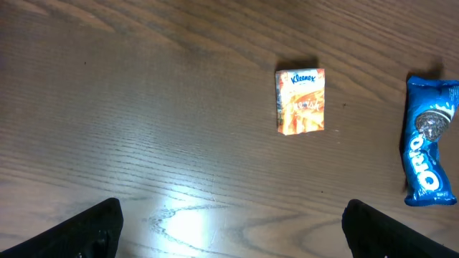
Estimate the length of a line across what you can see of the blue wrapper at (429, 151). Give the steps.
Physical size ≈ 18.2 cm
Edges: (429, 204), (431, 80)
Size in the image = √((431 − 429)² + (204 − 80)²) = 124 px
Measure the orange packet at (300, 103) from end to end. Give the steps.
Physical size ≈ 7.2 cm
Edges: (299, 70), (302, 132)
Size in the image = √((302 − 299)² + (132 − 70)²) = 62 px
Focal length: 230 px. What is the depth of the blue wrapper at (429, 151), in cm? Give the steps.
Depth = focal length × physical size / size in the image = 230 × 18.2 / 124 = 33.8 cm
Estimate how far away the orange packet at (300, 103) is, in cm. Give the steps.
Depth = focal length × physical size / size in the image = 230 × 7.2 / 62 = 26.7 cm
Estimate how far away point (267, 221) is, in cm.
32.9
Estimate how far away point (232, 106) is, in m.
0.281
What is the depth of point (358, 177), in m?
0.343
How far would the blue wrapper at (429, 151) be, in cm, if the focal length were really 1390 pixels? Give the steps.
Depth = focal length × physical size / size in the image = 1390 × 18.2 / 124 = 204.0 cm
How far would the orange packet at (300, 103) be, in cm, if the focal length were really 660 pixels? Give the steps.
Depth = focal length × physical size / size in the image = 660 × 7.2 / 62 = 76.6 cm
